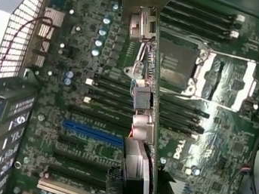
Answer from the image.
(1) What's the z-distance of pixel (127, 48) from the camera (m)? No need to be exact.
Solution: 0.37 meters
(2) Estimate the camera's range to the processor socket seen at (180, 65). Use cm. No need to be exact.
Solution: 37 centimeters
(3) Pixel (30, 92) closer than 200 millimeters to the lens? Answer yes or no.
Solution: no
